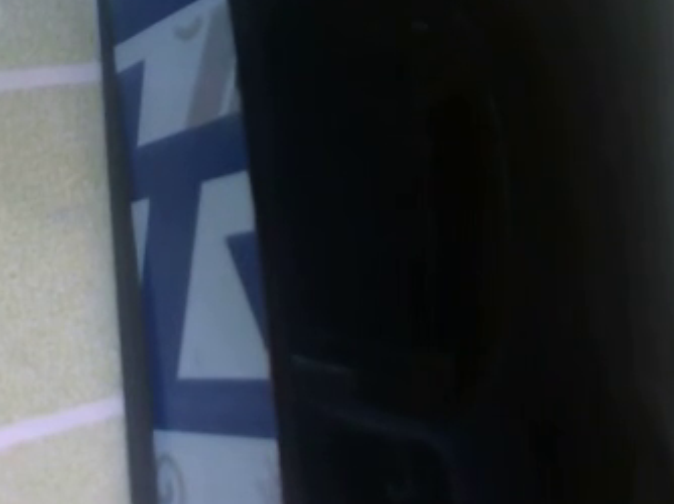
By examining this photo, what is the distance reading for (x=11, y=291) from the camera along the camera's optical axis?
0.17 m

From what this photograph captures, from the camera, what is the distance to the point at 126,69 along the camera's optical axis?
0.17 metres

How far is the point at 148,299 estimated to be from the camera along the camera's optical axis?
0.17 m

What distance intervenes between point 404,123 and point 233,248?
26mm

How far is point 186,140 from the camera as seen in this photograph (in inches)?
6.24

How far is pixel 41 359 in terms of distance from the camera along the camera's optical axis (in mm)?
167

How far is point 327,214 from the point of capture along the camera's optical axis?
148 millimetres

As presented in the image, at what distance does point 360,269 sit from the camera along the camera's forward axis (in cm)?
15.0

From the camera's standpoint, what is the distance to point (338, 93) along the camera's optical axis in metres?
0.15

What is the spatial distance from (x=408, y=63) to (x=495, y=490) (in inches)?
2.08

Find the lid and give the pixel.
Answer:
(640,31)

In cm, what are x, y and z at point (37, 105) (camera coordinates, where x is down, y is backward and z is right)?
(-2.1, -17.0, -4.2)

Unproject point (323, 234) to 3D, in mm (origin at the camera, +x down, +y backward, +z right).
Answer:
(-2, -148, -2)
